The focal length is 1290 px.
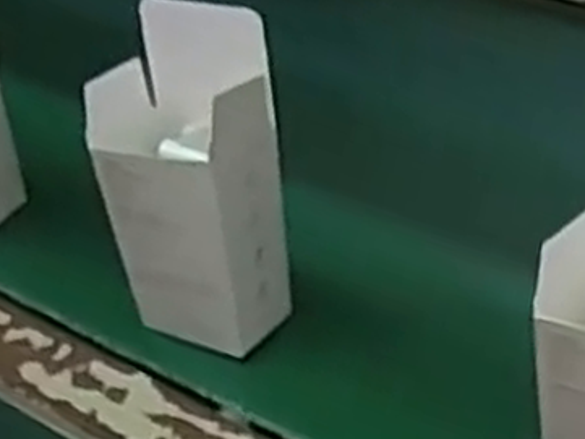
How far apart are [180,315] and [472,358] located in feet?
0.55

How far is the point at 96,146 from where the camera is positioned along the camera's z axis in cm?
57.7

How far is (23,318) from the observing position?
0.63 meters

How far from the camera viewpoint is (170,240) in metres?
0.58

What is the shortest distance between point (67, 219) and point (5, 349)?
0.497 feet

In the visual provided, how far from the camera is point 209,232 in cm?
57.1

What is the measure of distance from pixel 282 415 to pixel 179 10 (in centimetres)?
20.4

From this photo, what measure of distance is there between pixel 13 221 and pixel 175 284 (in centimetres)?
18.1

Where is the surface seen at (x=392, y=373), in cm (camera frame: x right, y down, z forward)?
(5.2, 7.9, 66.2)

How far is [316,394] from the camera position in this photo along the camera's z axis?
643 millimetres

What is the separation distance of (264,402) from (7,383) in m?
0.12

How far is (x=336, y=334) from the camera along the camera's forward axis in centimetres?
64.9

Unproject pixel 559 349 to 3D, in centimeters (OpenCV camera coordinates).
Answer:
(9.5, 4.6, 45.2)

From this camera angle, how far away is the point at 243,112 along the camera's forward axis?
1.813ft

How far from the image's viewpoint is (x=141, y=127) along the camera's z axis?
58.7cm

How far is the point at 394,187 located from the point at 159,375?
166 millimetres

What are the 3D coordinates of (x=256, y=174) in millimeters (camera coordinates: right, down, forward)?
(-16, -20, 573)

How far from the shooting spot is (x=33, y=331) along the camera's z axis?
624 millimetres
